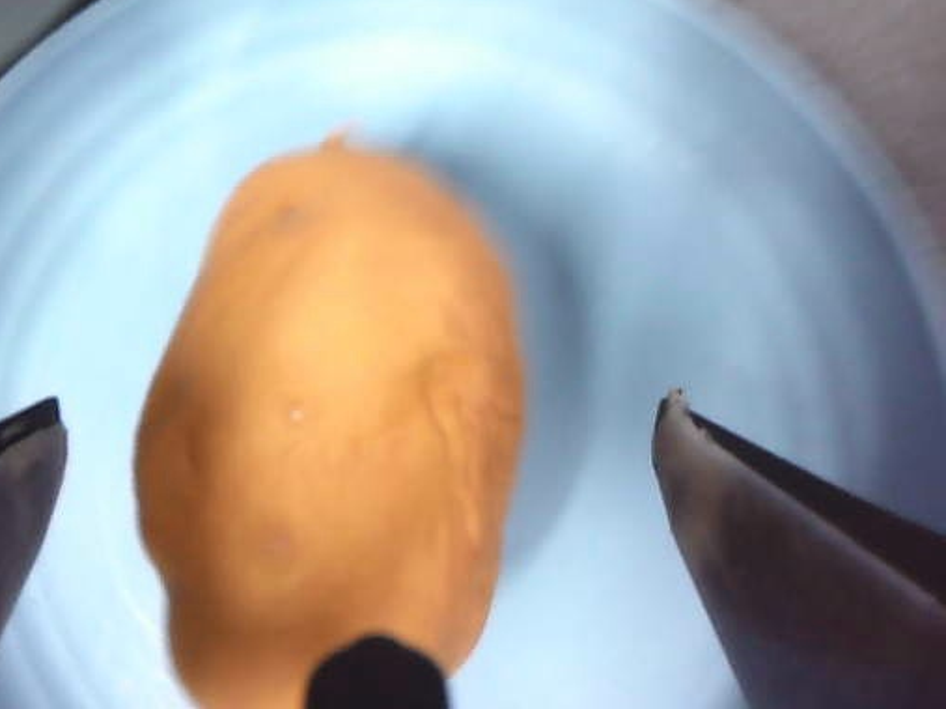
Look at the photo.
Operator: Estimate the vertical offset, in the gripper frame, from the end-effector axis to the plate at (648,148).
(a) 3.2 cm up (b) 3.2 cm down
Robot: a
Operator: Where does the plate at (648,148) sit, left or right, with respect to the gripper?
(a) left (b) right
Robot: b
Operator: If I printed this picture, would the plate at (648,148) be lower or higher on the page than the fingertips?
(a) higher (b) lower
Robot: a
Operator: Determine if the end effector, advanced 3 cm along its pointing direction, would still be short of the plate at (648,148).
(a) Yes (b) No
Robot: a
